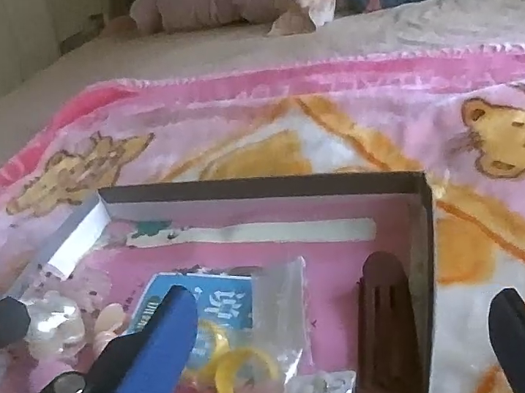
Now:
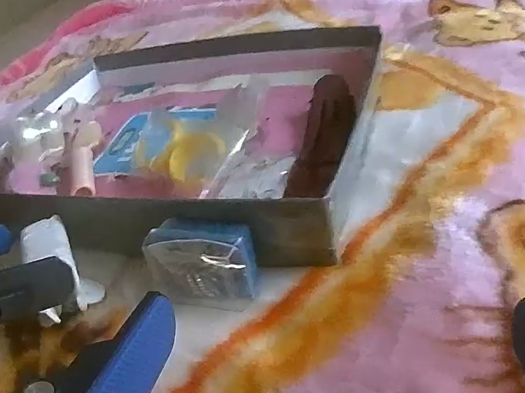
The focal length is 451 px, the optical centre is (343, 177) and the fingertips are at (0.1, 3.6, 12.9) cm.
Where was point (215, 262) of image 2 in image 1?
out of view
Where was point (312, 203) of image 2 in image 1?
out of view
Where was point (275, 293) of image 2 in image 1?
out of view
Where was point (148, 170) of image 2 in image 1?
[191, 385]
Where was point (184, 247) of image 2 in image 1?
out of view
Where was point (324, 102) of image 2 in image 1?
[377, 288]
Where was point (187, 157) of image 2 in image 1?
[235, 378]
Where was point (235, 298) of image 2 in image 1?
out of view
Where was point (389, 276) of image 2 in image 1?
out of view
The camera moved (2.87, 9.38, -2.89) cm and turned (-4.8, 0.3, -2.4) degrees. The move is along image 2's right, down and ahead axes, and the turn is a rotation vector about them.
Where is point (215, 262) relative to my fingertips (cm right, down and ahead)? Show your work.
Match in image 1: out of view, so can't triangulate
Estimated depth ≈ 17.1 cm
Right of the camera ≈ -5.0 cm
Down from the camera ≈ 3.3 cm
Offset = (right, down, depth) - fingertips = (-5.0, 3.3, 17.1) - (0.1, 3.6, 12.9) = (-5.1, -0.3, 4.2) cm
Between the fingers? no
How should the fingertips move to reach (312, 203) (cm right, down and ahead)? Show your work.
Match in image 1: out of view, so can't triangulate
Estimated depth ≈ 17.7 cm
Right of the camera = (x - centre x) × depth / focal length = (312 - 343) × 17.7 / 451 = -1.2 cm
Down from the camera = (y - centre y) × depth / focal length = (203 - 177) × 17.7 / 451 = 1.0 cm
Offset = (right, down, depth) - fingertips = (-1.2, 1.0, 17.7) - (0.1, 3.6, 12.9) = (-1.3, -2.6, 4.8) cm
Between the fingers? no
